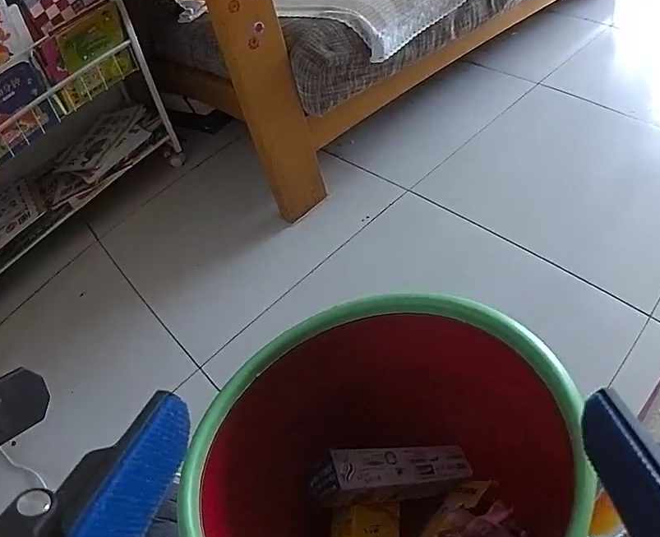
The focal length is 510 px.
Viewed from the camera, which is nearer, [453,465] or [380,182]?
[453,465]

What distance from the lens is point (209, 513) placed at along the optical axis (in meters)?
0.282

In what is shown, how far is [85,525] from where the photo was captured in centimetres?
7.2

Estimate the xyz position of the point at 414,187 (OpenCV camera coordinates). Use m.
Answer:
(0.190, -0.184, 1.123)

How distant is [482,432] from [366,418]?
97 millimetres

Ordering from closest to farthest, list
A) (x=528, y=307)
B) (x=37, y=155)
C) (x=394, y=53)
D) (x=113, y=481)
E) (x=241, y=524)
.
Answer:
1. (x=113, y=481)
2. (x=241, y=524)
3. (x=528, y=307)
4. (x=394, y=53)
5. (x=37, y=155)

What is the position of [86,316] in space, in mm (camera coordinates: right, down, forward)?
(-575, 114, 1091)

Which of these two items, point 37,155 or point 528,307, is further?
point 37,155

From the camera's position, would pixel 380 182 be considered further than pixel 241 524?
Yes

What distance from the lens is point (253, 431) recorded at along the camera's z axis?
0.348 metres

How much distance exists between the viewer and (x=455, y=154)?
1.172 meters

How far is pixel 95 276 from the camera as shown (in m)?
1.173

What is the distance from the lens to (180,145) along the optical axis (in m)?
1.492

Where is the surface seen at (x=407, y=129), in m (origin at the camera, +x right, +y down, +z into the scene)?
(0.198, -0.364, 1.280)

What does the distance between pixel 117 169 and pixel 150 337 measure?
52.8cm

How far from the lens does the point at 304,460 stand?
1.303 feet

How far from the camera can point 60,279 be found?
1.203 m

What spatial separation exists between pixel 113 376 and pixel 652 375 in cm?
100.9

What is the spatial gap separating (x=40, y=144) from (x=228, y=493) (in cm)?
146.7

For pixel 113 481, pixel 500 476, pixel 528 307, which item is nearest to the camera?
pixel 113 481

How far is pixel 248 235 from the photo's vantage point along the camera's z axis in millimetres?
1139

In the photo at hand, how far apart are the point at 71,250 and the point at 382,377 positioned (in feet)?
3.866

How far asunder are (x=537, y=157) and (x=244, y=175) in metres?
0.740
